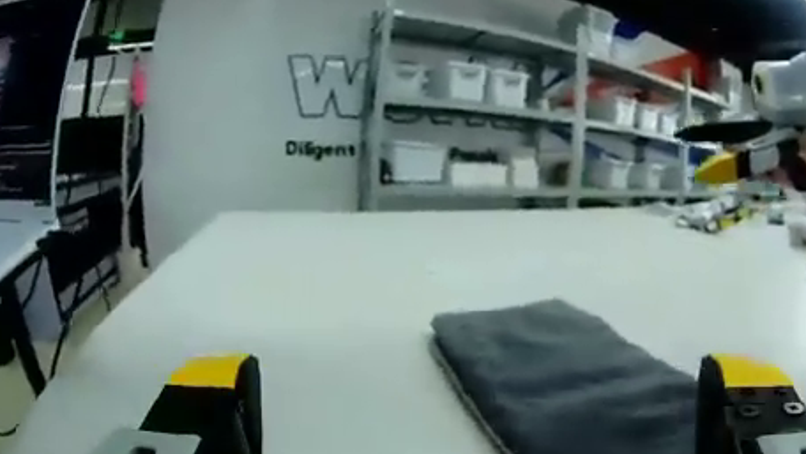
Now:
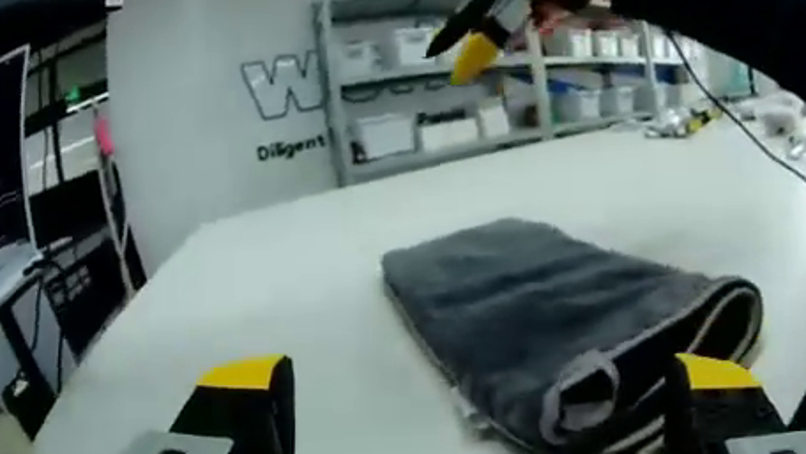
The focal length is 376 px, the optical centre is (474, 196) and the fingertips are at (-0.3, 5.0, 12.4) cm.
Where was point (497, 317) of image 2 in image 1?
[569, 417]
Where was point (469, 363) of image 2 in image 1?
out of view
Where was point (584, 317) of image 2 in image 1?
[651, 429]
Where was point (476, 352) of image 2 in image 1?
out of view
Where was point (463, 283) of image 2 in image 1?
[529, 371]
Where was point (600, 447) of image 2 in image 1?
out of view
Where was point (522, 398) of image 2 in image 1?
out of view
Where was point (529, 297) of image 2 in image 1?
[598, 402]
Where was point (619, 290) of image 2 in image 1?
[677, 405]
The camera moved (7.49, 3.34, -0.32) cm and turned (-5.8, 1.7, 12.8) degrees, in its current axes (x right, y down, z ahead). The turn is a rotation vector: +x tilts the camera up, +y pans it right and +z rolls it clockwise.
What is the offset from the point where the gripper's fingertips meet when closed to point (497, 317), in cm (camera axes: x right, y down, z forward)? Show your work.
Same point in image 1: (569, 417)
Lens distortion: too large to triangulate
Depth ~ 23.7 cm
Right of the camera ~ 1.5 cm
Down from the camera ~ 7.9 cm
From the fingertips = (right, down, depth) - fingertips = (1.5, 7.9, 23.7) - (-0.3, 5.0, 12.4) = (1.8, 2.9, 11.3) cm
Between the fingers? no
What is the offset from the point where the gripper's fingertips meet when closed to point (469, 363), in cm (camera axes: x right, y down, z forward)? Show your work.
Same point in image 1: out of view, so can't triangulate
Depth ~ 19.6 cm
Right of the camera ~ -0.3 cm
Down from the camera ~ 9.3 cm
From the fingertips = (right, down, depth) - fingertips = (-0.3, 9.3, 19.6) - (-0.3, 5.0, 12.4) = (0.0, 4.3, 7.2) cm
Between the fingers? no
